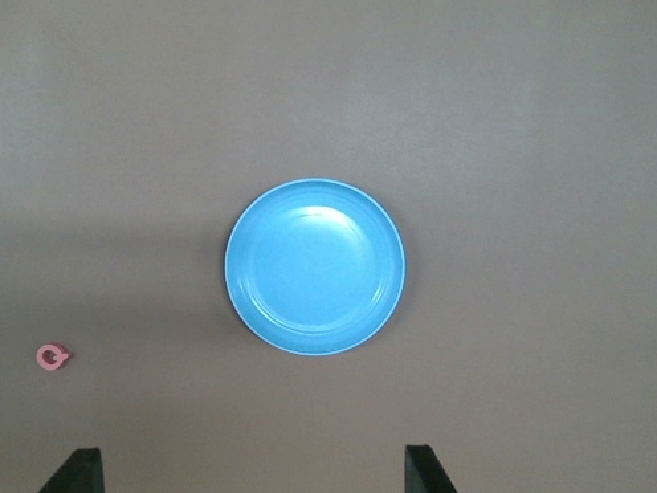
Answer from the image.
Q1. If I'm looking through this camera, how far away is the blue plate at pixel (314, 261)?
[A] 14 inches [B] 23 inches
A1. [B] 23 inches

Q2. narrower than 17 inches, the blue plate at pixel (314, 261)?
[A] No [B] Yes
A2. [B] Yes

